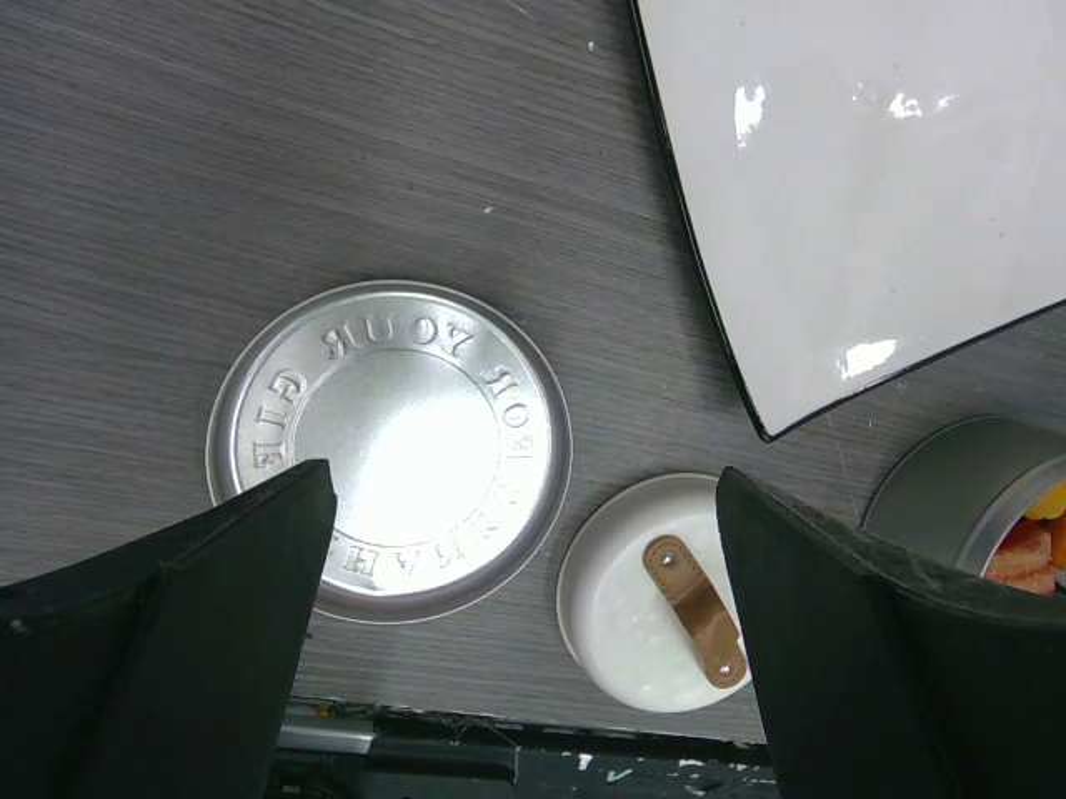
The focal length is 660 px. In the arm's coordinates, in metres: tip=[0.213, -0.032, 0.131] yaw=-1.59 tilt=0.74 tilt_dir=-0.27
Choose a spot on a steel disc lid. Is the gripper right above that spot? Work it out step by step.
Steel disc lid: pixel (402, 382)
Going straight down, the gripper lands at: (460, 395)
Gap right in the image ≈ -0.023 m
Gap up in the image ≈ 0.006 m
Image right, in the arm's axes = (cos(yaw), sin(yaw)) = (cos(-1.59), sin(-1.59)) = (-0.019, -1.000)
Image up, in the arm's axes = (-sin(yaw), cos(yaw)) = (1.000, -0.019)
Move = gap right * image right + gap up * image up = -0.023 * (-0.019, -1.000) + 0.006 * (1.000, -0.019) = (0.006, 0.023) m
Goal = tip + move = (0.213, -0.032) + (0.006, 0.023) = (0.219, -0.009) m
Distance to move = sqrt(0.006^2 + 0.023^2) = 0.024 m
Lined up (within 0.02 m)? 0.024 >= 0.02, so no
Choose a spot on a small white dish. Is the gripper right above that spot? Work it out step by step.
Small white dish: pixel (620, 628)
Going straight down, the gripper lands at: (460, 395)
Gap right in the image ≈ 0.064 m
Gap up in the image ≈ -0.097 m
Image right, in the arm's axes = (cos(yaw), sin(yaw)) = (cos(-1.59), sin(-1.59)) = (-0.019, -1.000)
Image up, in the arm's axes = (-sin(yaw), cos(yaw)) = (1.000, -0.019)
Move = gap right * image right + gap up * image up = 0.064 * (-0.019, -1.000) + (-0.097) * (1.000, -0.019) = (-0.098, -0.062) m
Goal = tip + move = (0.213, -0.032) + (-0.098, -0.062) = (0.115, -0.094) m
Distance to move = sqrt((-0.098)^2 + (-0.062)^2) = 0.116 m
Lined up (within 0.02 m)? 0.116 >= 0.02, so no
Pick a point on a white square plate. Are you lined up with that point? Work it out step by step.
White square plate: pixel (868, 148)
Going straight down, the gripper lands at: (460, 395)
Gap right in the image ≈ 0.166 m
Gap up in the image ≈ 0.102 m
Image right, in the arm's axes = (cos(yaw), sin(yaw)) = (cos(-1.59), sin(-1.59)) = (-0.019, -1.000)
Image up, in the arm's axes = (-sin(yaw), cos(yaw)) = (1.000, -0.019)
Move = gap right * image right + gap up * image up = 0.166 * (-0.019, -1.000) + 0.102 * (1.000, -0.019) = (0.099, -0.168) m
Goal = tip + move = (0.213, -0.032) + (0.099, -0.168) = (0.312, -0.200) m
Distance to move = sqrt(0.099^2 + (-0.168)^2) = 0.195 m
Lined up (within 0.02 m)? 0.195 >= 0.02, so no
